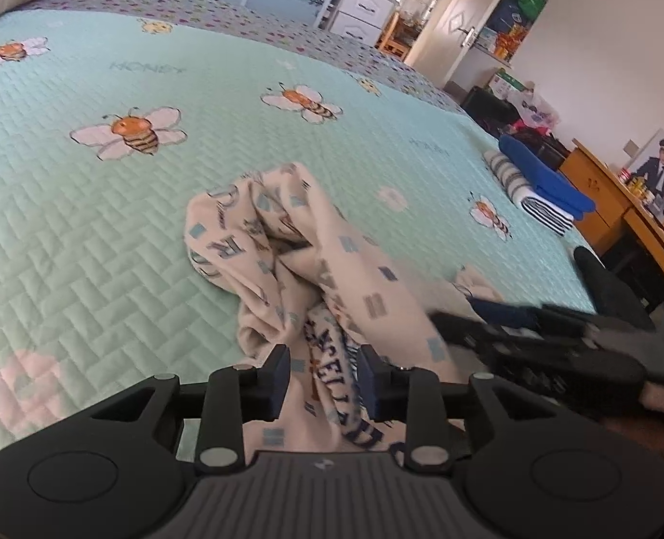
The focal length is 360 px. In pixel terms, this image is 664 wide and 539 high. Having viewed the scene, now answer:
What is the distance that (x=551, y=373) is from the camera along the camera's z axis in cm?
14.4

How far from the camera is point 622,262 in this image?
1240mm

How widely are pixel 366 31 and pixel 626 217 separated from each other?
2040mm

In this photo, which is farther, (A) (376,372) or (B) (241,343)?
(B) (241,343)

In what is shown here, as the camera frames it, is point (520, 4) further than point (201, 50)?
Yes

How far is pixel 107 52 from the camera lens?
0.437 meters

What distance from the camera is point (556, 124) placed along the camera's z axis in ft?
6.053

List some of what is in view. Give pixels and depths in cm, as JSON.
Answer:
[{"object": "cream printed garment", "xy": [310, 266], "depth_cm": 21.1}]

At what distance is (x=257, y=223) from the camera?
0.239m

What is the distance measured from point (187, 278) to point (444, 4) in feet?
11.696

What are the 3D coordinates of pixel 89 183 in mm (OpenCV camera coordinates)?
(-212, -75, 256)

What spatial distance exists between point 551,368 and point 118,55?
2.255 ft

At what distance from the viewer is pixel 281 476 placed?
55mm

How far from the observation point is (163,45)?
1.764 ft

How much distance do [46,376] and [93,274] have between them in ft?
0.269

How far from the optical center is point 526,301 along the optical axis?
1.440 ft

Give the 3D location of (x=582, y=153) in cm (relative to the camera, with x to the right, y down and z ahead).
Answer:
(116.3, -53.2, 129.8)

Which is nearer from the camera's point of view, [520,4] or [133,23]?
[133,23]
